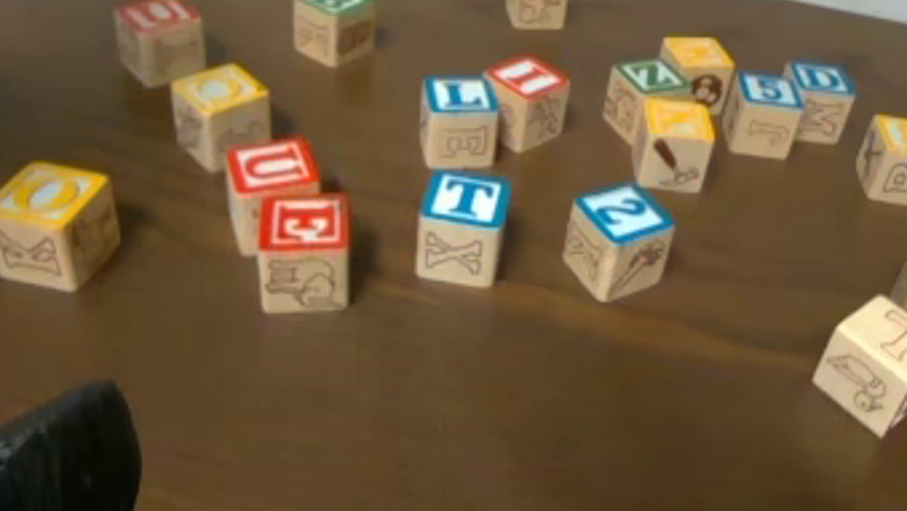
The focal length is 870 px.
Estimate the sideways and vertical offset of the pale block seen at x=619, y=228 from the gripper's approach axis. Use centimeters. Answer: The gripper should go 2.0 cm right and 9.1 cm down.
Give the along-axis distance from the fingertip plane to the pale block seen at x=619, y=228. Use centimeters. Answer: 20.6 cm along the approach axis.
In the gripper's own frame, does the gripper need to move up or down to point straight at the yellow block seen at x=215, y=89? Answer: Shift down.
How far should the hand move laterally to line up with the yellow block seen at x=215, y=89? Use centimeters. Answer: 14.4 cm left, more or less.
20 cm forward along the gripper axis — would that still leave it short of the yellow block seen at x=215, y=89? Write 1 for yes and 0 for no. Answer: 1
